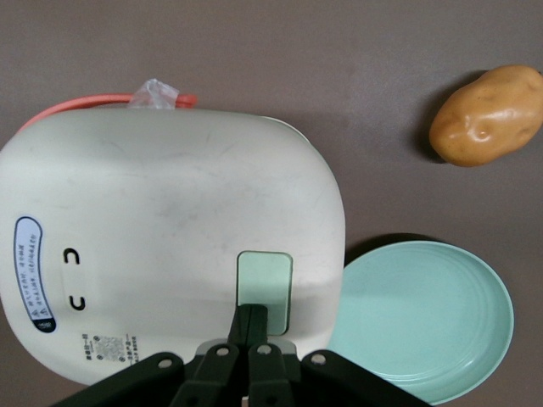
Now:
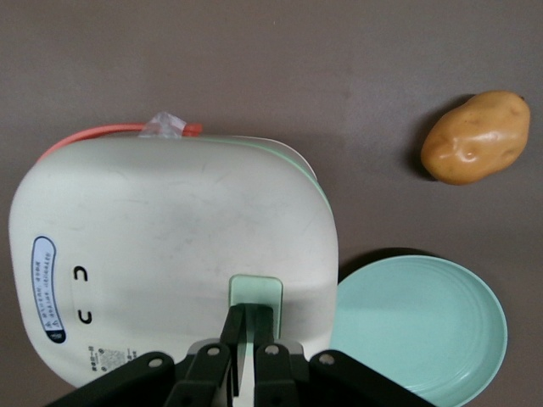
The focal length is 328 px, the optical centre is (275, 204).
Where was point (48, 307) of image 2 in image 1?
[35, 294]
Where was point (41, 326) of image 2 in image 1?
[27, 315]
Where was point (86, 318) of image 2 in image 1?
[78, 304]
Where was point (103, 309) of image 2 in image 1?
[97, 294]
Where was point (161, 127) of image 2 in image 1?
[152, 97]
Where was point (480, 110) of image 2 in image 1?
[495, 86]
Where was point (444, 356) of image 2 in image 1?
[448, 343]
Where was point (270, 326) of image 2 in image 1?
on the gripper
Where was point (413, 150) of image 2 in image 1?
[421, 130]
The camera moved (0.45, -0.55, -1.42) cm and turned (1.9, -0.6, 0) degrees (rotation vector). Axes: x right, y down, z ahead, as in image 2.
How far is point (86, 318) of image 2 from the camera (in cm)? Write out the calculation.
Match in image 1: (78, 304)
Lens distortion: small
With the camera's turn undone = (78, 304) rotated by (-1.9, 0.6, 0) degrees = (81, 315)
Disparity in x = 81 - 86 = -5 px, too small to triangulate
Estimated depth ≈ 17.4 cm
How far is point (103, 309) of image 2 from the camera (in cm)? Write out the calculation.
Match in image 1: (97, 294)
Lens distortion: small
With the camera's turn undone = (97, 294) rotated by (-1.9, 0.6, 0) degrees = (100, 305)
Disparity in y = 305 - 309 = -4 px, too small to triangulate
Estimated depth ≈ 17.2 cm
